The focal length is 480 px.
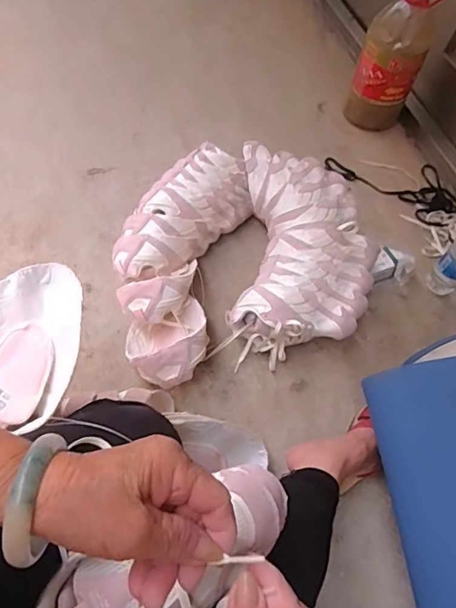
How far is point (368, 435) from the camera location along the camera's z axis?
2.587 feet

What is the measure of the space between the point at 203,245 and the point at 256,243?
0.15m

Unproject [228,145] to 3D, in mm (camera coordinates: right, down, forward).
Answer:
(1, -403, 1227)

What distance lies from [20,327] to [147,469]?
36.4 cm

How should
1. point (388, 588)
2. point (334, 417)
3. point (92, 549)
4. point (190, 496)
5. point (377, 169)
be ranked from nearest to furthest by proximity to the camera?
point (92, 549), point (190, 496), point (388, 588), point (334, 417), point (377, 169)

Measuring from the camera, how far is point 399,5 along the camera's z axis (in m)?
1.12

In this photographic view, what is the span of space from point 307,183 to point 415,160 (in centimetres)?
46.3

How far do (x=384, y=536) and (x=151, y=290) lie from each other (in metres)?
0.57

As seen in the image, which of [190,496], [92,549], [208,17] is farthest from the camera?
[208,17]

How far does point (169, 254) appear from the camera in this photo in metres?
0.90

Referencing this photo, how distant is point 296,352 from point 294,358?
13 mm

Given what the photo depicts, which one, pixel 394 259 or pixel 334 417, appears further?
pixel 394 259

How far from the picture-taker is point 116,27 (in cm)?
147.0

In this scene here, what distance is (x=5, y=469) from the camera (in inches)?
9.34

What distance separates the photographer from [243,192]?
102.6 cm

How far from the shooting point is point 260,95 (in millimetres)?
1346

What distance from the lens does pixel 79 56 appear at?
1386 millimetres

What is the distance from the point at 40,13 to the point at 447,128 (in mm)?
1232

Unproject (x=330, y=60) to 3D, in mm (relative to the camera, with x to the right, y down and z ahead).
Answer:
(323, -768, 1544)

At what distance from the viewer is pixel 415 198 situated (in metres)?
1.22

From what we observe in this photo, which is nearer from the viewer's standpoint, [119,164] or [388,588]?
[388,588]

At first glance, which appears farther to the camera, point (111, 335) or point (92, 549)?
point (111, 335)

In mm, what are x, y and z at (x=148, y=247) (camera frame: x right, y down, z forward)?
(-146, -104, 874)
